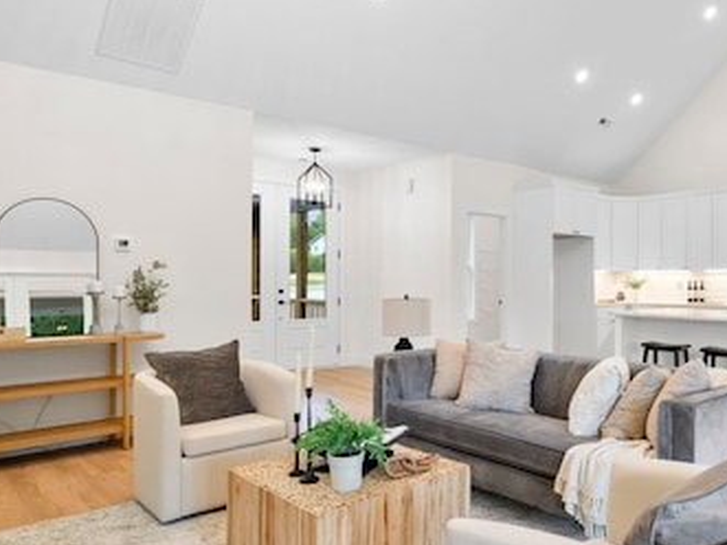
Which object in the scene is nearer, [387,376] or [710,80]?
[387,376]

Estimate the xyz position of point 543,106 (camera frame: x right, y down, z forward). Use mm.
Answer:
(2120, -1921, 6906)

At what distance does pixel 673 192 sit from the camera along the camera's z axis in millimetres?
8037

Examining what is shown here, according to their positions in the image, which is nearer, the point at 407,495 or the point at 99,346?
the point at 407,495

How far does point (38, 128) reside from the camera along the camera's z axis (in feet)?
16.7

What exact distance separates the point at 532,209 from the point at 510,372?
4.40 metres

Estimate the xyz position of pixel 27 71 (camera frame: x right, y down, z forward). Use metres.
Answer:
(-2.30, -1.43, 5.05)

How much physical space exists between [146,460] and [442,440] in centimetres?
162

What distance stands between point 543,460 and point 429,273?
4.84 meters

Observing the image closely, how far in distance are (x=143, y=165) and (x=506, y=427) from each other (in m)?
3.74

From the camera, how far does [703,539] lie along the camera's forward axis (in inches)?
45.4

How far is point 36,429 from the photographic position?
16.6 ft

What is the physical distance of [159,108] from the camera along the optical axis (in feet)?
18.2

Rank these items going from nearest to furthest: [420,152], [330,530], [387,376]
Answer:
[330,530], [387,376], [420,152]

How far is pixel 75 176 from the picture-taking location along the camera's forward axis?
206 inches

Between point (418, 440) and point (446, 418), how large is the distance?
356 mm

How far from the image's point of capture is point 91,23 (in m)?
4.81

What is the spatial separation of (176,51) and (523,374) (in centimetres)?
360

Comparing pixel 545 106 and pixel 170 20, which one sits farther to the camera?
pixel 545 106

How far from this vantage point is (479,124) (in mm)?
6895

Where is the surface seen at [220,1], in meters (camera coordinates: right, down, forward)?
(-0.96, -1.97, 4.86)

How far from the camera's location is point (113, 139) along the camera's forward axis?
17.6 feet

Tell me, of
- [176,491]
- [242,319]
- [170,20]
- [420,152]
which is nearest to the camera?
[176,491]
